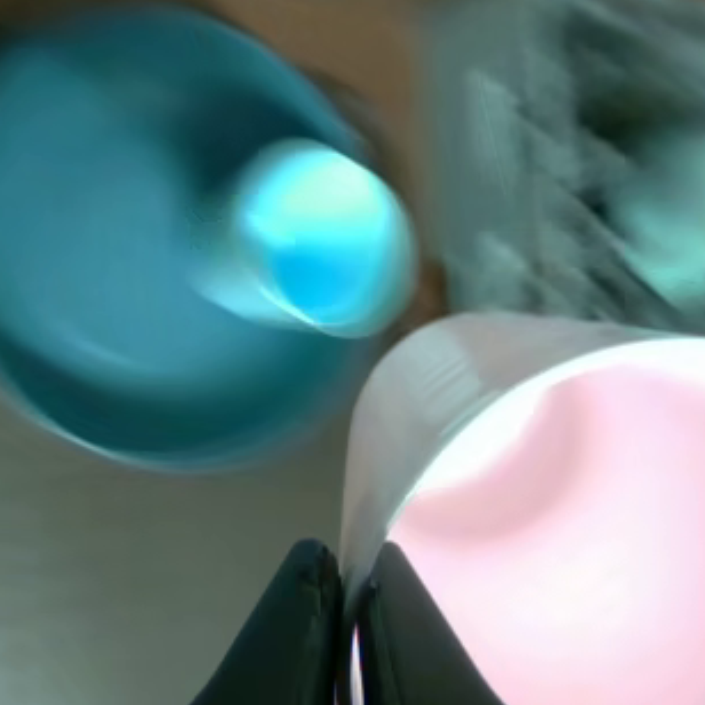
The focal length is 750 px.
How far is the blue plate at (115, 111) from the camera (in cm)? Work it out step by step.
Real span: about 20.6 cm
Opposite edges: (132, 7), (154, 467)
Span in the image = sqrt((154 - 132)^2 + (467 - 7)^2) = 461 px
Distance from the camera = focal length * real span / span in the image = 750 * 20.6 / 461 = 33.5 cm
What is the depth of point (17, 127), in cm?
33.2
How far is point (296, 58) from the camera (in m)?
0.431
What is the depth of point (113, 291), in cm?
35.4
